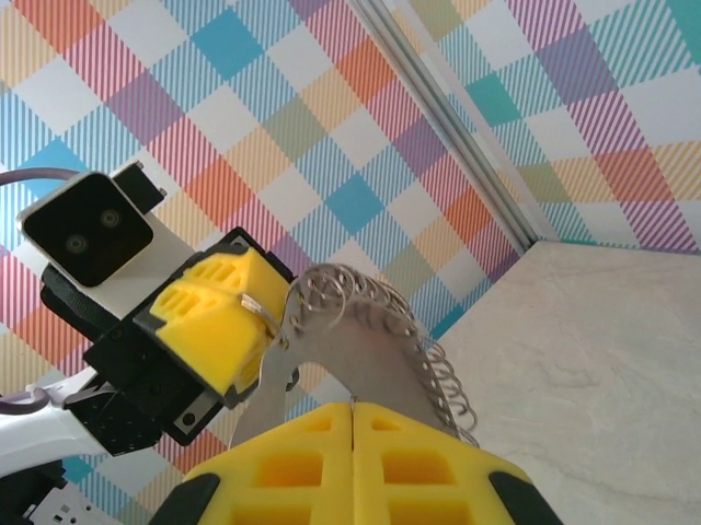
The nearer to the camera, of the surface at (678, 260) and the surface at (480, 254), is the surface at (678, 260).
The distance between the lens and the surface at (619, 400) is 490 millimetres.
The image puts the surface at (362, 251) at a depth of 829 millimetres.
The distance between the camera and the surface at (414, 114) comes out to 829 millimetres.
